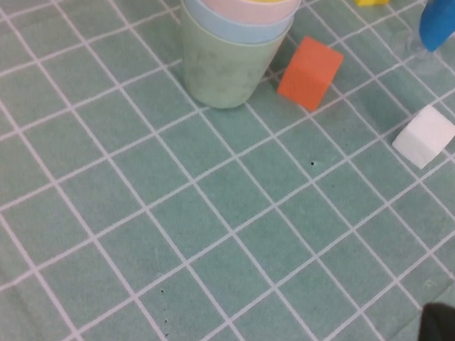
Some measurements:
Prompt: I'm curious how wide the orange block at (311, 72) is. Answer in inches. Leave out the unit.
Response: 1.4

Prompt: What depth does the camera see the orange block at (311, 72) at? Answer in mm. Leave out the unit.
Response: 409

